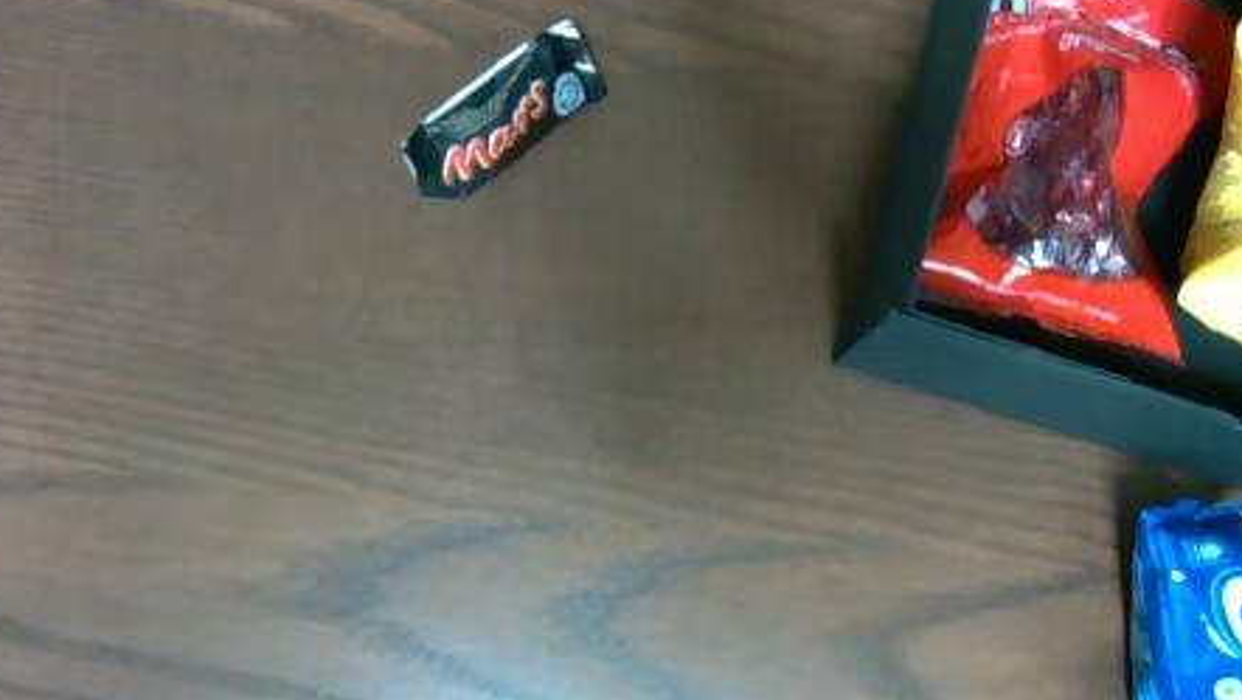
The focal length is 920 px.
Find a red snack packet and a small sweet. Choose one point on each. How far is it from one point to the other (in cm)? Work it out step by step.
Red snack packet: pixel (1086, 108), depth ≈ 32.8 cm
Small sweet: pixel (504, 111), depth ≈ 33.4 cm
Difference across the image ≈ 21.1 cm
Depth difference = 33.4 − 32.8 = 0.6 cm
Distance = √(difference across the image² + depth difference²) = √(21.1² + 0.6²) = 21.1 cm
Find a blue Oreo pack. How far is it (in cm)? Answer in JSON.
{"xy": [1204, 687], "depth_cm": 32.3}
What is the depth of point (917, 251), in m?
0.293
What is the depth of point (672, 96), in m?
0.363
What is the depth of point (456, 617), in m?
0.343
